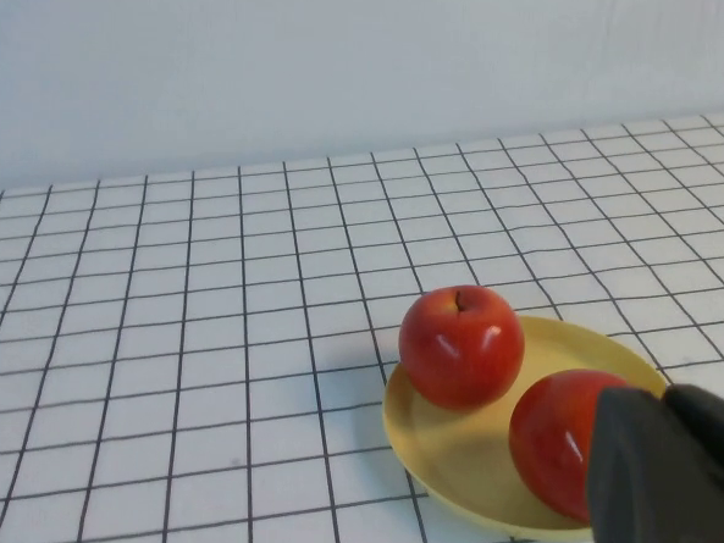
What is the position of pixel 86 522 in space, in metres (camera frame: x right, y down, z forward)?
(-0.157, 0.143, 0.421)

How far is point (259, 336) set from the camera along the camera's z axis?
0.55 meters

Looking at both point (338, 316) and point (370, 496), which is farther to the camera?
point (338, 316)

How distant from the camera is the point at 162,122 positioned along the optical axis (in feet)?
2.42

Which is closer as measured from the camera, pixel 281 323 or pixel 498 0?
pixel 281 323

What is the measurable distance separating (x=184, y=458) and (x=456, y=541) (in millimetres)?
173

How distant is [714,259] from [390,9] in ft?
1.19

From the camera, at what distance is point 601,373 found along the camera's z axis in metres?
0.39

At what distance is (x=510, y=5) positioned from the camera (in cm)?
71.0

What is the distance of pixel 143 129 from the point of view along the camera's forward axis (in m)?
0.74

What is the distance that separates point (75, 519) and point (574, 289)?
385 mm

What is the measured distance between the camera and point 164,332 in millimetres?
560

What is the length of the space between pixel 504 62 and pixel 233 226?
317 mm

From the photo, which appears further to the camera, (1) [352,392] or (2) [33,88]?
(2) [33,88]

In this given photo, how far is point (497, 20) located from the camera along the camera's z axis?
71.8cm

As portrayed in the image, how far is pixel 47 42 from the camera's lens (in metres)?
0.68

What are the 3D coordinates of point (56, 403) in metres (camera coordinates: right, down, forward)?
(-0.206, 0.089, 0.502)

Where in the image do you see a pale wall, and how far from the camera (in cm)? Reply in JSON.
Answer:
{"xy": [347, 68], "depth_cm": 72.8}
